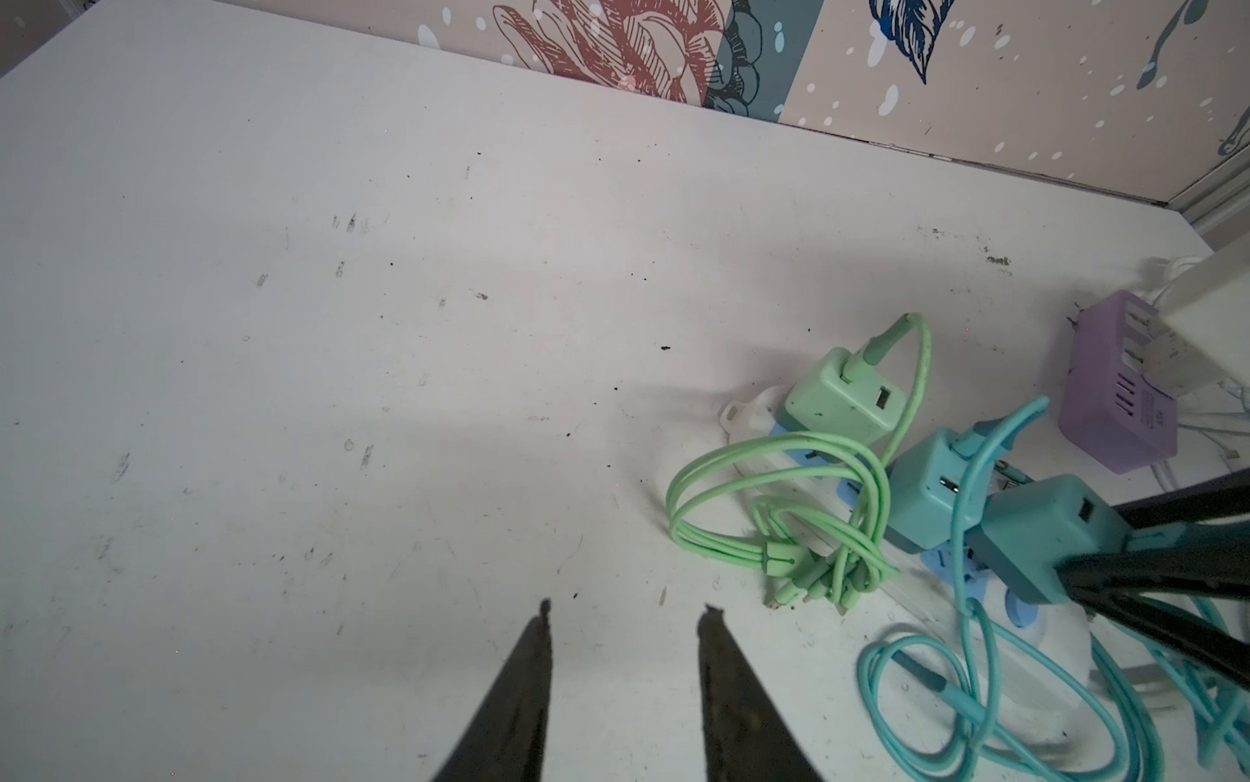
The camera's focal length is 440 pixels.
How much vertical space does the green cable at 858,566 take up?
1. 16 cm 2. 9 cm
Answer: 2
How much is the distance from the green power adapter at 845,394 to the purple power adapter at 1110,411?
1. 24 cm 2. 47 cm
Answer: 1
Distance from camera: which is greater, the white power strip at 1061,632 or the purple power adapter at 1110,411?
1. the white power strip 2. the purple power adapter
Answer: 2
